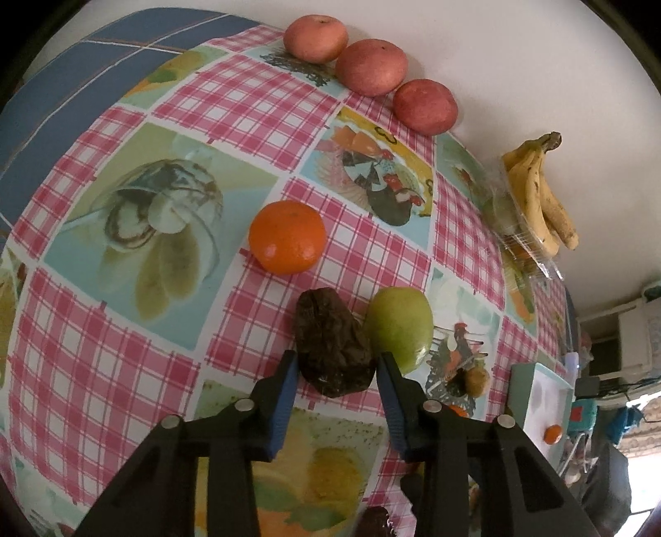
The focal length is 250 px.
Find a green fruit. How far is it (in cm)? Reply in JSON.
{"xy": [398, 327], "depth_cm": 12.3}
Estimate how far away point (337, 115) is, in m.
0.186
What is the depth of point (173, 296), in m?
0.107
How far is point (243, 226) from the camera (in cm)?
13.2
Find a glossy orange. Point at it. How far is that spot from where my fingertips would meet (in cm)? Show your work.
Where the fingertips would meet: at (334, 356), depth ~ 13.1 cm
Glossy orange: at (288, 231), depth ~ 11.2 cm
Forward = object depth - fingertip depth = 11.2 - 13.1 = -1.9 cm
Right of the fingertips ~ -2.1 cm
Down from the fingertips ~ -6.1 cm
Total distance = sqrt(forward**2 + right**2 + down**2) = sqrt((-1.9)**2 + (-2.1)**2 + (-6.1)**2) = 6.7 cm
